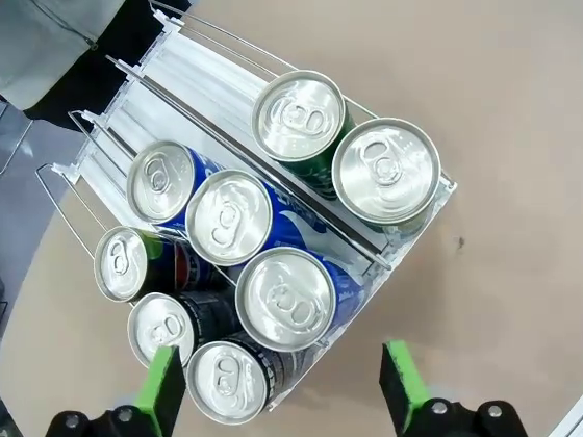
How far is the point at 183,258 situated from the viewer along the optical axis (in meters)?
0.264

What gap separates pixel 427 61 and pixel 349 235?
0.179m

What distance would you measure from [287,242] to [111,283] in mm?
132

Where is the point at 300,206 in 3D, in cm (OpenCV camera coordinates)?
(0.8, -1.1, 33.0)

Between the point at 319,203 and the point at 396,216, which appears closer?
the point at 396,216

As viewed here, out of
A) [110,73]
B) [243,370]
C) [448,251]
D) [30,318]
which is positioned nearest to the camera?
[243,370]

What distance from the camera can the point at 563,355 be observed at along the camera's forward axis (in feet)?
0.807

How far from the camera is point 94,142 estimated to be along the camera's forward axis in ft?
1.374

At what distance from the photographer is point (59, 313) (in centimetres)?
41.3

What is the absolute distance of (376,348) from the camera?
298 mm

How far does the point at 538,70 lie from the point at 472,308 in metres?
0.230

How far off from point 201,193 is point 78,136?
1841 mm

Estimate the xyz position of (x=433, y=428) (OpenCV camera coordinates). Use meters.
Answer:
(0.039, 0.056, 0.084)

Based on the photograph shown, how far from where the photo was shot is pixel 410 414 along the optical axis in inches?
3.78

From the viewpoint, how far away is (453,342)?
27.9 cm

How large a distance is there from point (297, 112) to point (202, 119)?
0.686 ft

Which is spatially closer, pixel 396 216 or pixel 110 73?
pixel 396 216

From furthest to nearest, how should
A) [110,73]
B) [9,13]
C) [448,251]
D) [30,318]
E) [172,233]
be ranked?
[110,73] → [30,318] → [9,13] → [448,251] → [172,233]

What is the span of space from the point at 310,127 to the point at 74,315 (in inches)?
15.40

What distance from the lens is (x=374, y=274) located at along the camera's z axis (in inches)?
11.86

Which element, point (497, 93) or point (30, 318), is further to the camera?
point (30, 318)

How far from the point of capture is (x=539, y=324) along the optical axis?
0.845ft

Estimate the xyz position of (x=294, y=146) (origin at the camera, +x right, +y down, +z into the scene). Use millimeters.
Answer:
(1, -37, 190)
